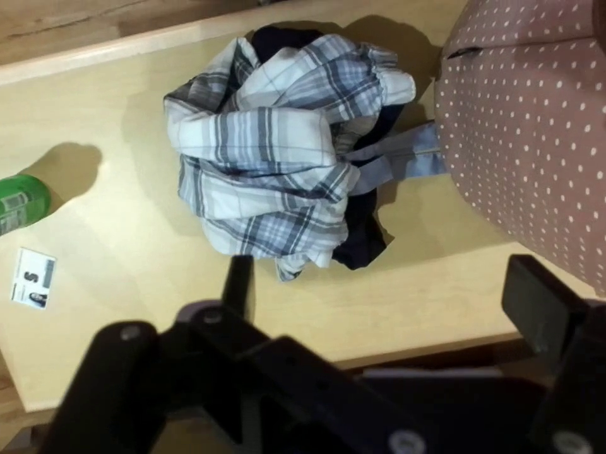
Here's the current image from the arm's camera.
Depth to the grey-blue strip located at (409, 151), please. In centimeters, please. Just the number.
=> 60.0
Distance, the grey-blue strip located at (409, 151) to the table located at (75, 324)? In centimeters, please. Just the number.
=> 53.7
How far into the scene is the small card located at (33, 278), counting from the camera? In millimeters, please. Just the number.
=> 659
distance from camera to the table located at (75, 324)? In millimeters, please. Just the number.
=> 678
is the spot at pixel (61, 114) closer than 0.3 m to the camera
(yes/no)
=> No
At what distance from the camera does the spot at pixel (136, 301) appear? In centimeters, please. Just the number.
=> 66.6
